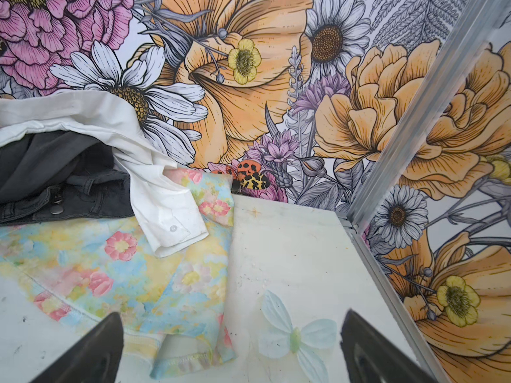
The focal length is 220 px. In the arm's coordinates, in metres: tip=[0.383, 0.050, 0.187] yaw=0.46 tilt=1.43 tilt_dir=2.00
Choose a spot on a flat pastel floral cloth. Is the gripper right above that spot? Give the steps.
Flat pastel floral cloth: pixel (127, 261)
Spot straight below the gripper: below the image
Gap right in the image ≈ -0.116 m
Gap up in the image ≈ 0.163 m
Image right, in the arm's axes = (cos(yaw), sin(yaw)) = (cos(0.46), sin(0.46)) = (0.896, 0.444)
Image up, in the arm's axes = (-sin(yaw), cos(yaw)) = (-0.444, 0.896)
Move = gap right × image right + gap up × image up = -0.116 × (0.896, 0.444) + 0.163 × (-0.444, 0.896) = (-0.176, 0.095) m
New position = tip + move = (0.383, 0.050) + (-0.176, 0.095) = (0.207, 0.145) m
Length of the move = √((-0.176)² + 0.095²) = 0.200 m
Lined up (within 0.02 m)? 0.200 ≥ 0.02, so no
